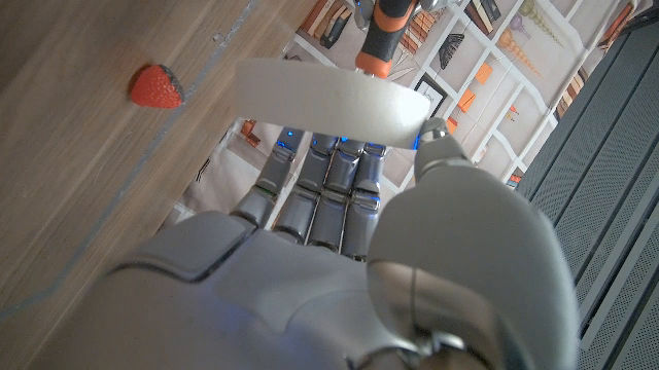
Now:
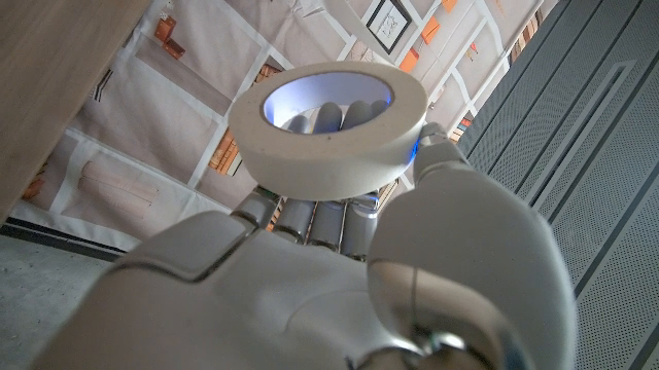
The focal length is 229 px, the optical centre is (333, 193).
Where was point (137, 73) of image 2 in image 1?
[226, 159]
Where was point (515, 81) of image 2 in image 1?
[571, 127]
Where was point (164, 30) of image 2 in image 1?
[247, 128]
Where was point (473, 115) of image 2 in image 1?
[522, 171]
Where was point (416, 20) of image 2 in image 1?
[451, 94]
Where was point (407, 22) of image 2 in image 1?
[442, 97]
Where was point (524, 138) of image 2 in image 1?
[593, 186]
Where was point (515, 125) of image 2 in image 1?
[579, 173]
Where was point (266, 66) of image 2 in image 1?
hidden
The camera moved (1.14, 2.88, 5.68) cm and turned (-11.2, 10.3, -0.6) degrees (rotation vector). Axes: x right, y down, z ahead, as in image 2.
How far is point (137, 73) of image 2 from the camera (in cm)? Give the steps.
Same point in image 1: (226, 159)
Lens distortion: small, but non-square pixels can throw off triangulation
Depth by eye: about 46.6 cm
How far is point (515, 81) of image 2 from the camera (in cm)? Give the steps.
Same point in image 1: (571, 127)
Lens distortion: small, but non-square pixels can throw off triangulation
Depth by eye: about 164.0 cm
